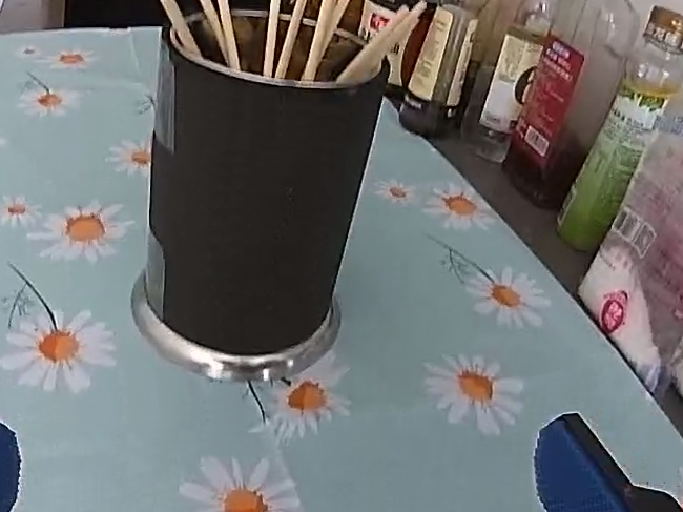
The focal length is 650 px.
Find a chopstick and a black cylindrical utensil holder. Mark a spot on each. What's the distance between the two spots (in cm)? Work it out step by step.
Chopstick: pixel (357, 68), depth ≈ 28.2 cm
Black cylindrical utensil holder: pixel (257, 163), depth ≈ 26.9 cm
Offset in the image plane ≈ 6.3 cm
Depth offset = 28.2 − 26.9 = 1.3 cm
Straight-line distance = √(offset in the image plane² + depth offset²) = √(6.3² + 1.3²) = 6.4 cm
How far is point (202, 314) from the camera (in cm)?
32.4
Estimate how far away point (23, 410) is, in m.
0.293
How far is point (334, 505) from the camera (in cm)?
28.0
